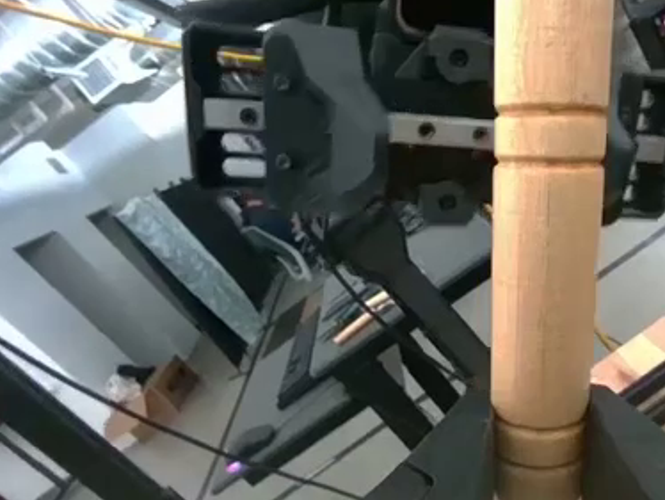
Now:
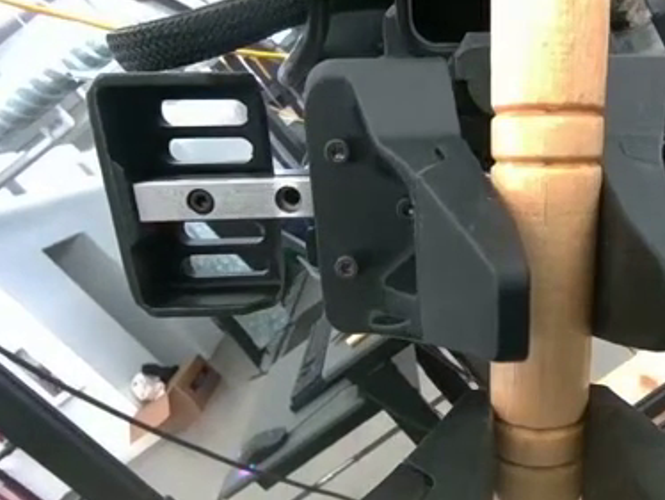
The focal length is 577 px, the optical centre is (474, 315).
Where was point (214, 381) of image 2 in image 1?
[191, 382]
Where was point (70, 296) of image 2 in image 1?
[42, 296]
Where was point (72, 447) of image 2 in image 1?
[75, 440]
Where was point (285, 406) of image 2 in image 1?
[271, 404]
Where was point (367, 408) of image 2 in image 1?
[352, 406]
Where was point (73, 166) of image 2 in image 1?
[44, 163]
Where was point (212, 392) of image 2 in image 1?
[189, 393]
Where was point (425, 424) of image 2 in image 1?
[411, 420]
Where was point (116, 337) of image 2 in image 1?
[90, 337]
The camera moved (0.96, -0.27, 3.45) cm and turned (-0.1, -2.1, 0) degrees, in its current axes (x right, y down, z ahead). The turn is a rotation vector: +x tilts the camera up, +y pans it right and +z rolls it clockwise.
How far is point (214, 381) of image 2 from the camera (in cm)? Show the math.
Same point in image 1: (191, 382)
Lens distortion: small
Without the rotation = (191, 382) rotated by (0.1, 2.1, 0) degrees = (217, 380)
Disparity in x = 217 − 214 = 3 px, too small to triangulate
Depth by eye ≈ 590.7 cm
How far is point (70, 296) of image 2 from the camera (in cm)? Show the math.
Same point in image 1: (42, 296)
Lens distortion: small
Without the rotation = (42, 296) rotated by (0.1, 2.1, 0) degrees = (74, 296)
Disparity in x = 74 − 70 = 4 px, too small to triangulate
Depth by eye ≈ 542.5 cm
